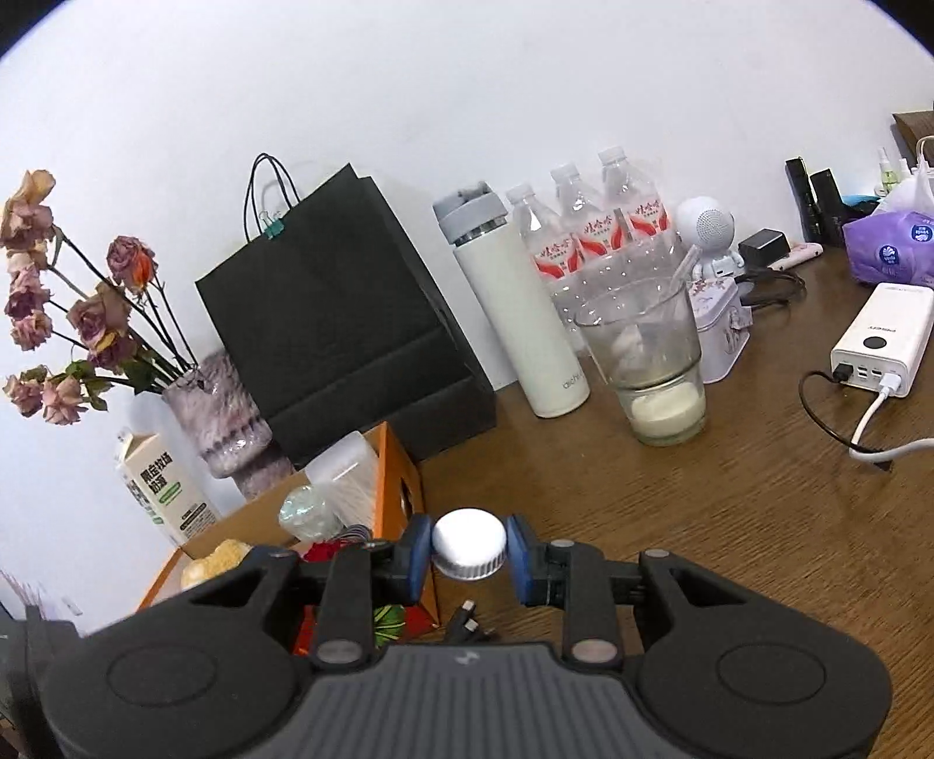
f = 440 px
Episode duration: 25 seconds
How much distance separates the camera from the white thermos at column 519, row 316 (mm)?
385 millimetres
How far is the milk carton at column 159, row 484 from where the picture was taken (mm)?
450 millimetres
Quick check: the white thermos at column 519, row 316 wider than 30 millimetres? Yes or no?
Yes
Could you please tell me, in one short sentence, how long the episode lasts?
The episode lasts 25 seconds.
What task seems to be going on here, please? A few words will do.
Gripping a white cap
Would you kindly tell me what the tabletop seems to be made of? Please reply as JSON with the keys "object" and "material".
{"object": "tabletop", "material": "wood or wood-look laminate"}
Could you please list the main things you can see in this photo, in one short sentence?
I can see dried roses in a vase, a black bag, a milk carton, an open box, a flask, water bottles, a glass, a power bank and a gripper holding a white cap.
